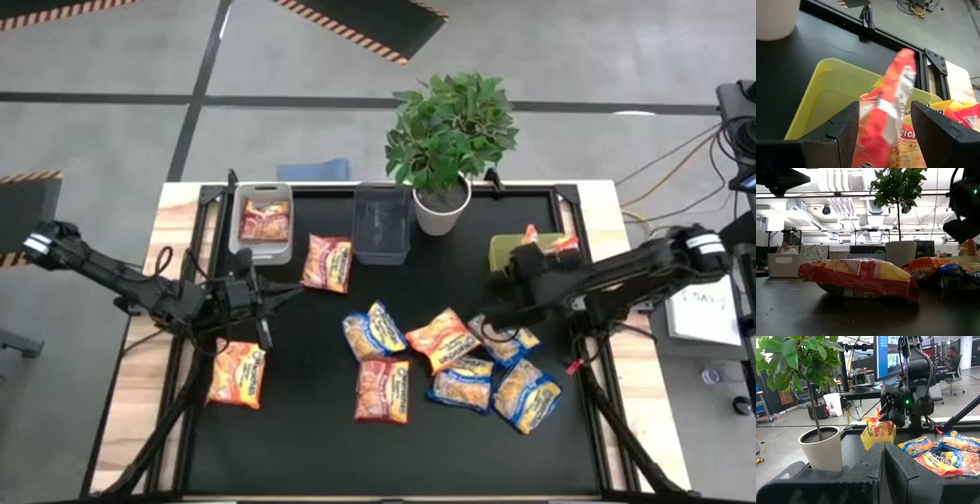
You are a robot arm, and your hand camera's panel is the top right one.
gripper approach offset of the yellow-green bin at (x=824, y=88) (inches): 4
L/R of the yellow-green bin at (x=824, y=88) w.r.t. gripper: left
